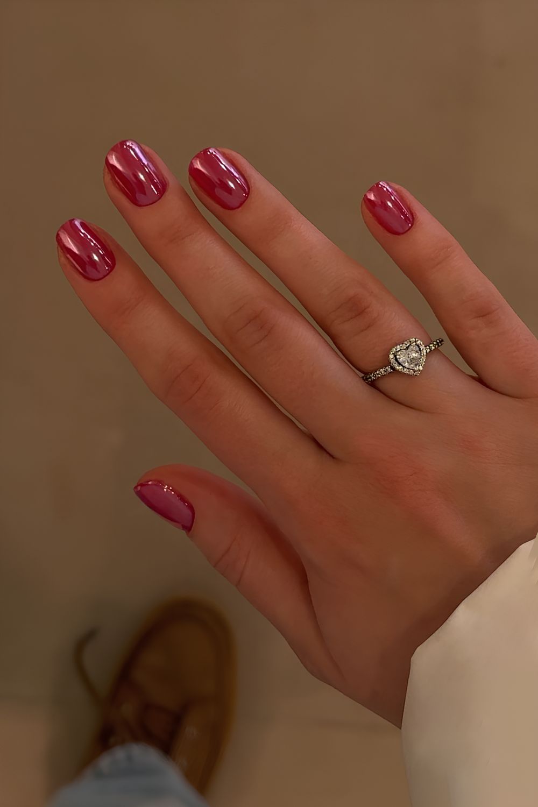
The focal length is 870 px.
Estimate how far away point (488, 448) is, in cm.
17.9
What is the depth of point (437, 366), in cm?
18.1
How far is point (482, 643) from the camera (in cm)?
15.7
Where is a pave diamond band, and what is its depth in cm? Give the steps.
Location: (405, 358)
Endpoints: (363, 380), (443, 339)
Size in pixels = sqrt((443 - 363)^2 + (380 - 339)^2) = 90 px
True size ≈ 1.9 cm
Distance = focal length * true size / size in pixels = 870 * 1.9 / 90 = 18.4 cm
